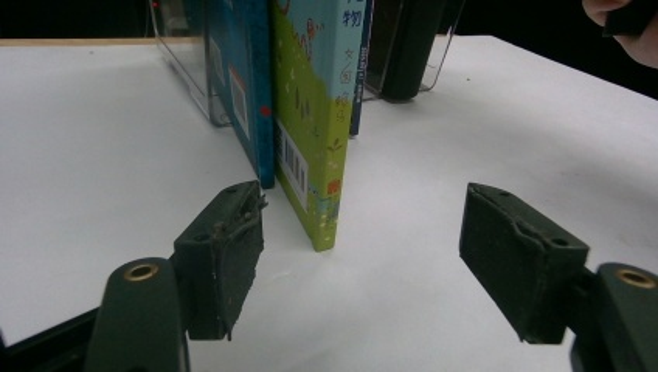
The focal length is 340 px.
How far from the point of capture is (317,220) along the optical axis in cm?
15.6

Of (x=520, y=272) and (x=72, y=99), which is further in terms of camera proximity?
(x=72, y=99)

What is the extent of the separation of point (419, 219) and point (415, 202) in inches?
0.58

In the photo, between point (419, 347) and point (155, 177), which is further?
point (155, 177)

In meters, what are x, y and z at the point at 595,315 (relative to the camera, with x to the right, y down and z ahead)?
(0.048, 0.023, 0.060)

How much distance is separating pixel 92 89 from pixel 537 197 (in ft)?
1.104

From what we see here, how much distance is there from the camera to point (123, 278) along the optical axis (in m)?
0.062

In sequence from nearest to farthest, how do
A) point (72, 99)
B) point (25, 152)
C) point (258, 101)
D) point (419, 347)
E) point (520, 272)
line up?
point (520, 272)
point (419, 347)
point (258, 101)
point (25, 152)
point (72, 99)

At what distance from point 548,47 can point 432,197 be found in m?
1.379

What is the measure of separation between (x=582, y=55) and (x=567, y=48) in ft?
0.189

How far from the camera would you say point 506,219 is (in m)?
0.078

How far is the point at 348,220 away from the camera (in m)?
0.188

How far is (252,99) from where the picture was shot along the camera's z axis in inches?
6.43

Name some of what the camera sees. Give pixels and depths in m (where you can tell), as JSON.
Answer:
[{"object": "clear bookend", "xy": [182, 65]}, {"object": "green book", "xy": [311, 146], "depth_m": 0.138}, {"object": "blue book", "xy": [247, 93], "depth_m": 0.168}]

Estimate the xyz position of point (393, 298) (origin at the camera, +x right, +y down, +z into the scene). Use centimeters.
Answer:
(2.9, 5.1, 15.3)

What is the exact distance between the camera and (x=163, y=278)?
62mm

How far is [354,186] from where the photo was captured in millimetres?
212

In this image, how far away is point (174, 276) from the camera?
0.063 meters
